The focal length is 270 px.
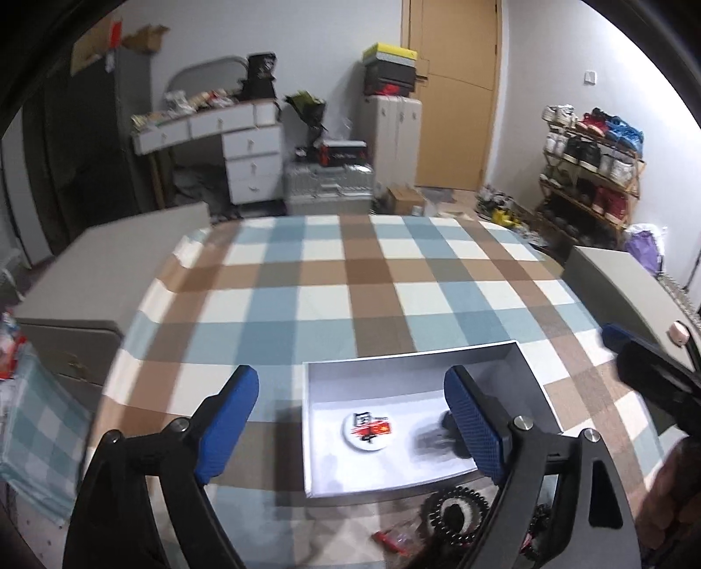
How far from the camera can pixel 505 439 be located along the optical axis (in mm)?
62

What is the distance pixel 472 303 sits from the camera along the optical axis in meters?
0.336

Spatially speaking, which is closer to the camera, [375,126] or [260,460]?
[260,460]

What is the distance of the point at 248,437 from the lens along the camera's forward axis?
0.642 ft

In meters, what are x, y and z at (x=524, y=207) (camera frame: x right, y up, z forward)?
(1.379, 0.730, 1.743)

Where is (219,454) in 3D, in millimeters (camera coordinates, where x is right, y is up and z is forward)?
(-41, -49, 68)

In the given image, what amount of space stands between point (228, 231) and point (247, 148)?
115.2 centimetres

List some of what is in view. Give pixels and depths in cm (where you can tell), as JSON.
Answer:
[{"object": "white open box", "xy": [417, 363], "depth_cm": 20.1}, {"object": "black hair tie", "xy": [456, 444]}, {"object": "checked tablecloth", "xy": [351, 280], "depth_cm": 36.4}, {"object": "black bead bracelet", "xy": [455, 514]}]

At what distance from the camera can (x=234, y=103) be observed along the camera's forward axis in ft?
3.714

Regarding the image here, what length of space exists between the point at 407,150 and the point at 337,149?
479 millimetres

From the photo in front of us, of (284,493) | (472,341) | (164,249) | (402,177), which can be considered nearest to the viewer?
(284,493)

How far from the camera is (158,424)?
18.9 centimetres

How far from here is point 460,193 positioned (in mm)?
2093

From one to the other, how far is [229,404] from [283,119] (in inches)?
77.61

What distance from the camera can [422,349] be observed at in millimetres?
279

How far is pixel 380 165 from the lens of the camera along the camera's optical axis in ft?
4.764

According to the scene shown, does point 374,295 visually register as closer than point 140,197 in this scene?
Yes

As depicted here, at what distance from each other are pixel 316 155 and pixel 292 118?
1.838 ft
